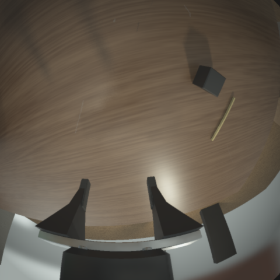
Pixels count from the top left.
State how much farther from the camera the spot at pixel (185, 110) is than the cube seen at (209, 80). (Unit: centimeters) 3.7 cm
How far from the cube seen at (209, 80) is the spot at pixel (150, 223), in centimeters? 280.5 cm
How far is the spot at pixel (202, 180) from me, looking through this camera, in centimeters? 20.1 cm
What's the depth of the spot at pixel (70, 48) in this frame, in centimeters? 7.3 cm
Is the spot at pixel (103, 180) or is the spot at pixel (150, 223) the farther one from the camera? the spot at pixel (150, 223)
Which of the spot at pixel (169, 149) or the spot at pixel (35, 44) is the shorter distance from the camera? the spot at pixel (35, 44)
